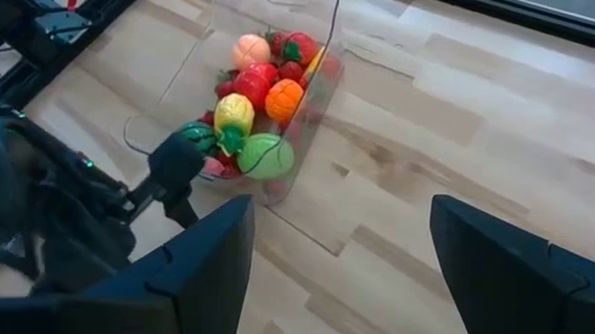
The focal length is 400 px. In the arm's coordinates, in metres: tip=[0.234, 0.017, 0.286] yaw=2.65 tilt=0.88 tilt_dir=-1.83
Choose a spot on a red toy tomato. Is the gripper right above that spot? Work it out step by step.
Red toy tomato: pixel (251, 84)
Spot straight below the gripper: (413, 313)
Error right in the image ~ -0.158 m
Error up in the image ~ 0.249 m
Image right, in the arm's axes = (cos(yaw), sin(yaw)) = (cos(2.65), sin(2.65)) = (-0.882, 0.472)
Image up, in the arm's axes = (-sin(yaw), cos(yaw)) = (-0.472, -0.882)
Move = error right * image right + error up * image up = -0.158 * (-0.882, 0.472) + 0.249 * (-0.472, -0.882) = (0.022, -0.294) m
Goal = tip + move = (0.234, 0.017) + (0.022, -0.294) = (0.256, -0.277) m
Distance to move = sqrt(0.022**2 + (-0.294)**2) = 0.295 m
Lined up (within 0.02 m)? 0.295 >= 0.02, so no
